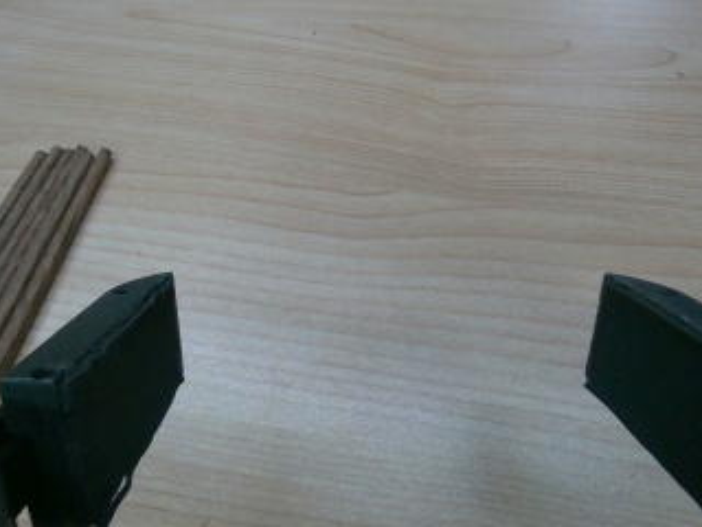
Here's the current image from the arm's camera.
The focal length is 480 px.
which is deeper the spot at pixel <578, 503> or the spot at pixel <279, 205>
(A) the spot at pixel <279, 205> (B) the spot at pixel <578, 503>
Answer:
A
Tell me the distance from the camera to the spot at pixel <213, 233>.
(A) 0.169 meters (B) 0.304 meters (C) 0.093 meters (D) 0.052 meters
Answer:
A
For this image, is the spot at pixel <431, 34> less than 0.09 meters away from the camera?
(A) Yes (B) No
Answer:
B
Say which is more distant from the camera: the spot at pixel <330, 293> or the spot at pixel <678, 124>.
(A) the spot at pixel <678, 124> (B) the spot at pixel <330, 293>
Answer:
A
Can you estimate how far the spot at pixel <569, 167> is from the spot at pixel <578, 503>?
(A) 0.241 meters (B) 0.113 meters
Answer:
B
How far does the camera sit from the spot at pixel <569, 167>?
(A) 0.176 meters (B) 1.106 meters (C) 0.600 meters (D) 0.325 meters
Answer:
A
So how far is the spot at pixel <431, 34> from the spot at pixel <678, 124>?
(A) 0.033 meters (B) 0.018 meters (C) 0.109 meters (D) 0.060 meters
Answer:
C
